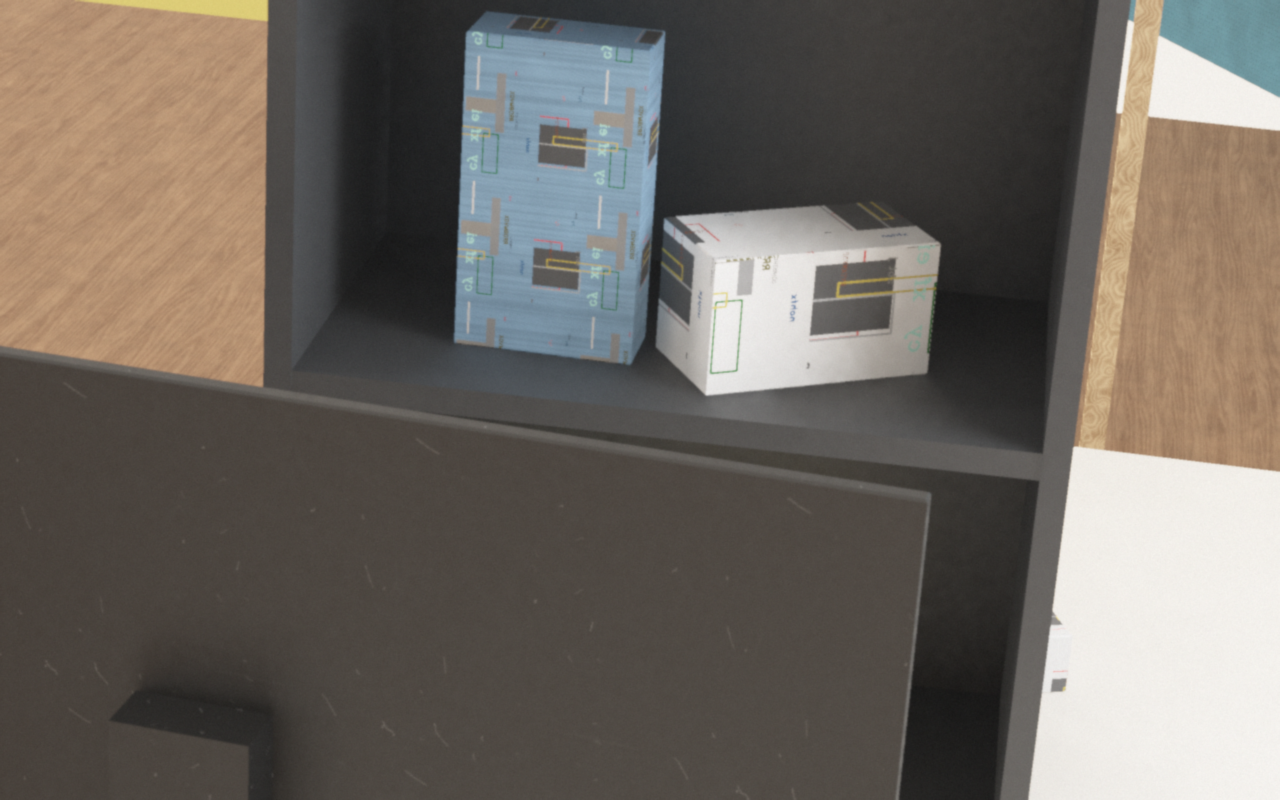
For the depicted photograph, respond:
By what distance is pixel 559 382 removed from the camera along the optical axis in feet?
4.797

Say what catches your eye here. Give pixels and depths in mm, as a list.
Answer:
- box (796, 297): 1454 mm

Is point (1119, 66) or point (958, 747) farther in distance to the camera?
point (958, 747)

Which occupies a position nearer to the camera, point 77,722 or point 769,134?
point 77,722

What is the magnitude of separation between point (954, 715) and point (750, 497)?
2.295 ft

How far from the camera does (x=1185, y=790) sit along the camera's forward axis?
1646 millimetres

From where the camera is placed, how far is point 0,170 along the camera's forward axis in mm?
5374

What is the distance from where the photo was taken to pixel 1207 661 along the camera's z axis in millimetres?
1794

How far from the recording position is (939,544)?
1676 mm

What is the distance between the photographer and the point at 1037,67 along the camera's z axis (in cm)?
156.4

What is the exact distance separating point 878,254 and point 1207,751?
412 millimetres

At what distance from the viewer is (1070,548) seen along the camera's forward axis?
1933 millimetres

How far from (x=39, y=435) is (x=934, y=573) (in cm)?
72.7

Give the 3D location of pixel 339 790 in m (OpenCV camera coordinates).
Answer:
(-0.113, 0.146, 1.098)

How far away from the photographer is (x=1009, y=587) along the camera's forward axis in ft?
5.510

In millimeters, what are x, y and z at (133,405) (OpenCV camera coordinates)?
(-183, 2, 1060)

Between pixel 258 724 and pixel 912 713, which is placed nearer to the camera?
pixel 258 724

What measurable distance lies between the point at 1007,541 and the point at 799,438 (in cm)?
27.9
